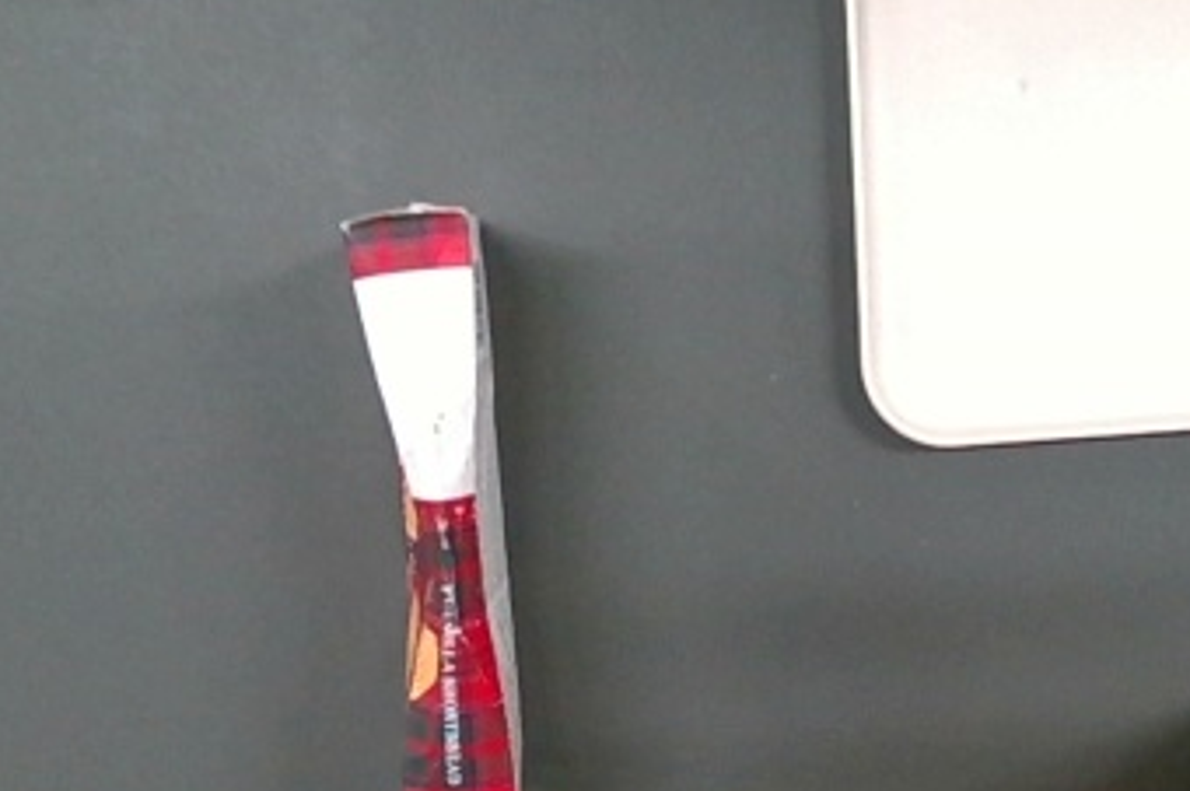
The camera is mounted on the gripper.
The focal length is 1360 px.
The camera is 0.54 meters above the table.
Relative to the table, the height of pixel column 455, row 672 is 0.11 meters.
